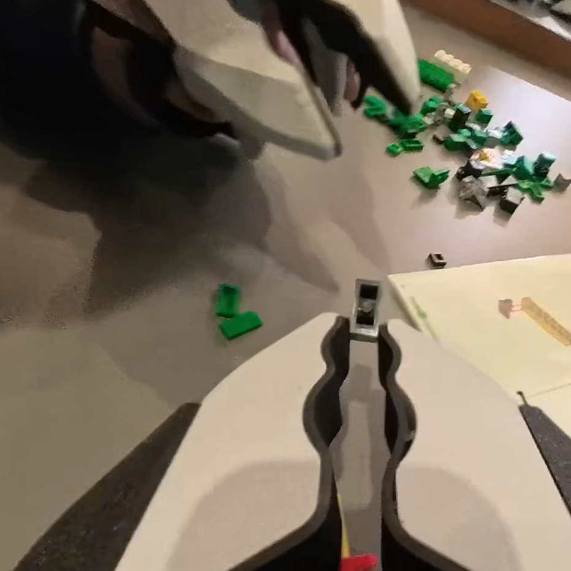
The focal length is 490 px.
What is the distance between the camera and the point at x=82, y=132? 27.5cm
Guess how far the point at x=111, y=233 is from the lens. 23.2cm
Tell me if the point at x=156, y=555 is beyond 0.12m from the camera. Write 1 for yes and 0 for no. 0
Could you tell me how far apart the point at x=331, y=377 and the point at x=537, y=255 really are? 24.3cm
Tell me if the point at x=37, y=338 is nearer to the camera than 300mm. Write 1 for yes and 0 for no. 1
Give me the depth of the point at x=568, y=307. 26.1cm
